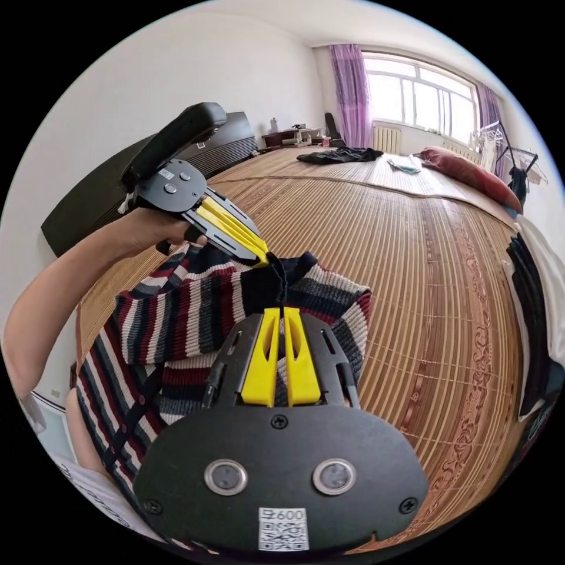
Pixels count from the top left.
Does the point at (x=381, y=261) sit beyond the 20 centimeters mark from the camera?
Yes
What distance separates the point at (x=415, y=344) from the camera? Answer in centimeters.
19.0 centimeters
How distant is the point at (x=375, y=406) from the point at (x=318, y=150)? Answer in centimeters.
175.9 centimeters
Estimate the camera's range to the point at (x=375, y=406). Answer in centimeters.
16.0 centimeters
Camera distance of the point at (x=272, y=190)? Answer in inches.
23.6 inches
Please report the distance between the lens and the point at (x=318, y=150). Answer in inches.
46.1 inches
